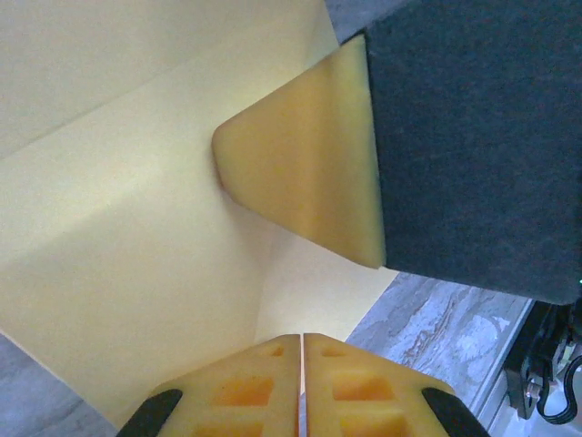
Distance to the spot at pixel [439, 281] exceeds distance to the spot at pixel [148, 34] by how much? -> about 9.1 cm
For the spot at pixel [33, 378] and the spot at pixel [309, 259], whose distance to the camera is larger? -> the spot at pixel [309, 259]
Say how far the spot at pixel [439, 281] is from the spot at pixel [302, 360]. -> about 10.0 cm
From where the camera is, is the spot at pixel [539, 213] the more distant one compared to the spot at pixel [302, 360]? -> no
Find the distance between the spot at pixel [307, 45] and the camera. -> about 9.2 cm
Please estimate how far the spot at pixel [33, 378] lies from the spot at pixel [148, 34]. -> about 6.7 cm
